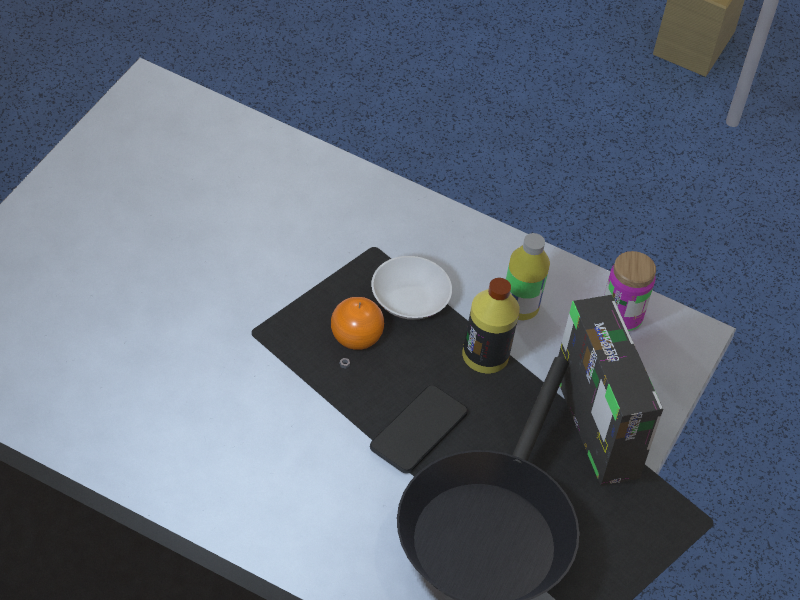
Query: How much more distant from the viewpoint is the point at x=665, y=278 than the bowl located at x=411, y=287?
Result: I'd say 0.96 m.
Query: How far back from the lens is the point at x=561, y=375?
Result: Close to 2.65 m.
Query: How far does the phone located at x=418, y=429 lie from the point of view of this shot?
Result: 2.64 m.
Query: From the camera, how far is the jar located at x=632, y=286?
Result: 2.72 m.
